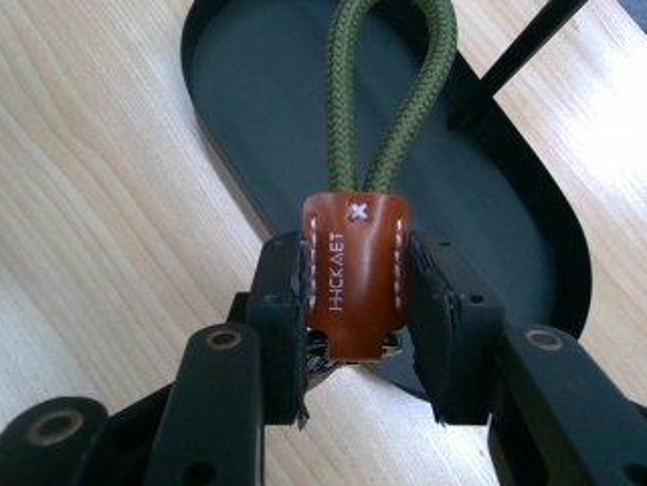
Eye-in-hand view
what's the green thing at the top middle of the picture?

a loop of braided cord

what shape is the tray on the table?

a long oval with rounded ends

Okay, how far behind the spot at pixel (334, 268) does the spot at pixel (130, 345) sit?

Approximately 14.5 centimeters.

In this image, which is closer: the spot at pixel (508, 288) or the brown leather key fob at (354, 266)?

The brown leather key fob at (354, 266).

What distance is the black oval tray at (544, 203) from the camera at?

Approximately 26.7 centimeters.

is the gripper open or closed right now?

it's partly closed, with its jaws on either side of the brown leather piece.

How far is the spot at pixel (453, 197) beyond the spot at pixel (518, 389) as seen from the camera?

Approximately 21.3 centimeters.

